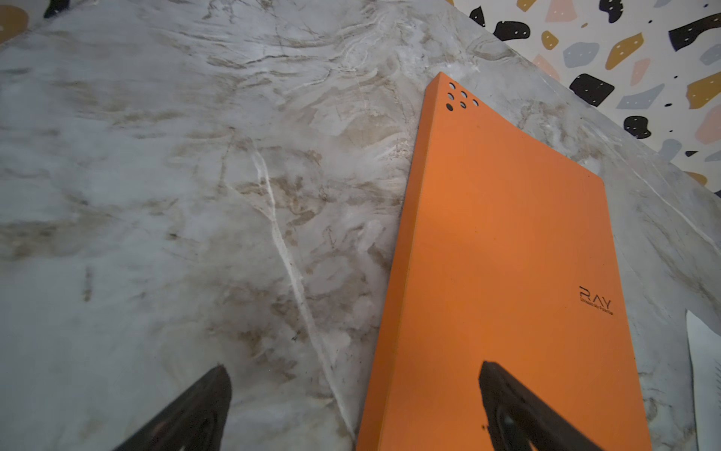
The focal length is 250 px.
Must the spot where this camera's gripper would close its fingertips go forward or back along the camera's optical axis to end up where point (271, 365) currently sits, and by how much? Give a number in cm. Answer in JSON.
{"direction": "forward", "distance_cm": 4.5}

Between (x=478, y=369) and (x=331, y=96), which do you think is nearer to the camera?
(x=478, y=369)

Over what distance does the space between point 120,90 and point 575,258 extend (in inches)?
14.97

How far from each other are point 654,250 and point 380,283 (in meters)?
0.349

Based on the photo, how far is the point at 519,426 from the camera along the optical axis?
73mm

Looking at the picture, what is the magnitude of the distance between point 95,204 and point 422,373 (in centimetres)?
20.4

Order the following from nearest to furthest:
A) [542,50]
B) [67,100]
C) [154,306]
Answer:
[154,306] → [67,100] → [542,50]

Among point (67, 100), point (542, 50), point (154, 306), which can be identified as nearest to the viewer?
point (154, 306)

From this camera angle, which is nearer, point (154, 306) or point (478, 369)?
point (154, 306)

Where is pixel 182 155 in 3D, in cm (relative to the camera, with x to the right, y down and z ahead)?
(-11.3, -5.0, 16.4)

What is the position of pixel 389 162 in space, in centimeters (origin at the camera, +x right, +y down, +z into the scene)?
(2.9, -5.9, 21.4)

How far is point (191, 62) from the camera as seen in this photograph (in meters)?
0.189

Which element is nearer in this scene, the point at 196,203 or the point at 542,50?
the point at 196,203

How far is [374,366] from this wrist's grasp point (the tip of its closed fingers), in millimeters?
59

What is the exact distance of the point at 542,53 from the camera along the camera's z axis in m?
0.365

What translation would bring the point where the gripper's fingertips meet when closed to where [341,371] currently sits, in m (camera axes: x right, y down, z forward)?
(-0.008, 0.023, 0.055)

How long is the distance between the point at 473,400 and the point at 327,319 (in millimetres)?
99

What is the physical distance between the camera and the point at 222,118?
18.1 cm

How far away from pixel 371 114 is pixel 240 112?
10.8cm

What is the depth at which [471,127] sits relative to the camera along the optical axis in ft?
0.772

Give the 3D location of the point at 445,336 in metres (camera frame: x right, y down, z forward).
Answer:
(0.055, 0.057, 0.156)

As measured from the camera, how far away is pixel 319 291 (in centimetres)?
16.0

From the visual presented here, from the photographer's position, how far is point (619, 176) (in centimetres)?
32.3

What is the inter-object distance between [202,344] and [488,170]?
24.5 cm

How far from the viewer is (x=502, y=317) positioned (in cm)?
17.9

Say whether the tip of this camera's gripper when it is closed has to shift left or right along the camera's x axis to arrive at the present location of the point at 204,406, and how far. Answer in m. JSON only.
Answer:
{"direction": "left", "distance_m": 0.044}

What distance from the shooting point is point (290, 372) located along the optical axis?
5.53 inches
